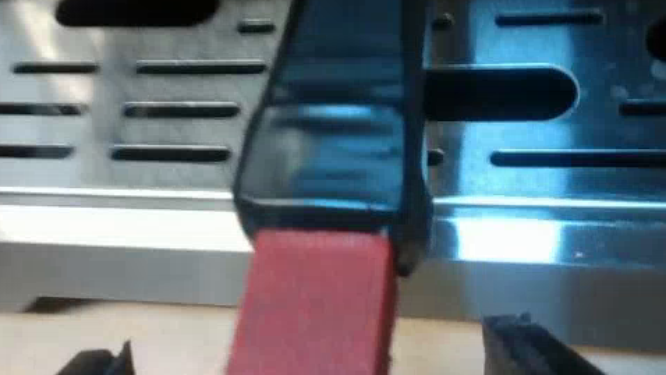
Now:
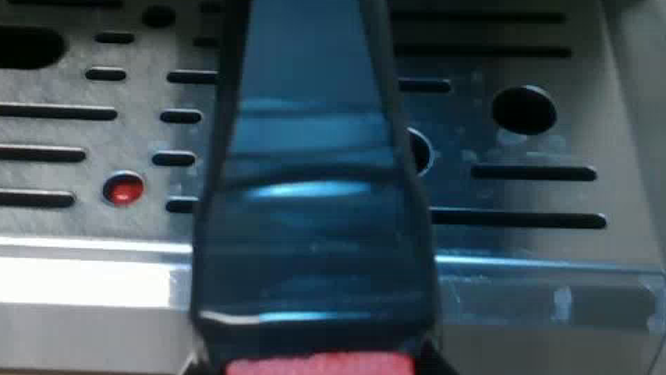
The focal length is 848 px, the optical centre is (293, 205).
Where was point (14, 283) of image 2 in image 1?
[182, 231]
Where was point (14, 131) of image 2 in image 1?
[176, 89]
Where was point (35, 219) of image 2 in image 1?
[197, 172]
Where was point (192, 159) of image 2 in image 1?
hidden
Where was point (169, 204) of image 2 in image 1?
hidden
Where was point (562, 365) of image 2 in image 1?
out of view
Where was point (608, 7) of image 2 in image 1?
out of view
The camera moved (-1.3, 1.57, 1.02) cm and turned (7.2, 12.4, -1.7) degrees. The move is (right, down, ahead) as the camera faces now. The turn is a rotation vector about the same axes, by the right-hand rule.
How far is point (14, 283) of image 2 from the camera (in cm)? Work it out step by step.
Match in image 1: (182, 231)
Lens distortion: small
Without the rotation = (182, 231) rotated by (-7.2, -12.4, 1.7) degrees = (-19, 337)
Shift in y = 337 - 283 = 54 px
Pixels from centre = 337 - 205 = 132 px
Depth = (focal length · move down - pixels from centre · move ahead) / shift = (848 · 1.57 - 132 · 1.02) / 54 = (1331.36 - 134.64) / 54 = 1196.72 / 54 = 22.2 cm
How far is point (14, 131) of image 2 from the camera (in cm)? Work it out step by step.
Match in image 1: (176, 89)
Lens distortion: small
Without the rotation = (176, 89) rotated by (-7.2, -12.4, 1.7) degrees = (-16, 187)
Shift in y = 187 - 131 = 56 px
Pixels from centre = 187 - 205 = -18 px
Depth = (focal length · move down - pixels from centre · move ahead) / shift = (848 · 1.57 - (-18) · 1.02) / 56 = (1331.36 - (-18.36)) / 56 = 1349.72 / 56 = 24.1 cm
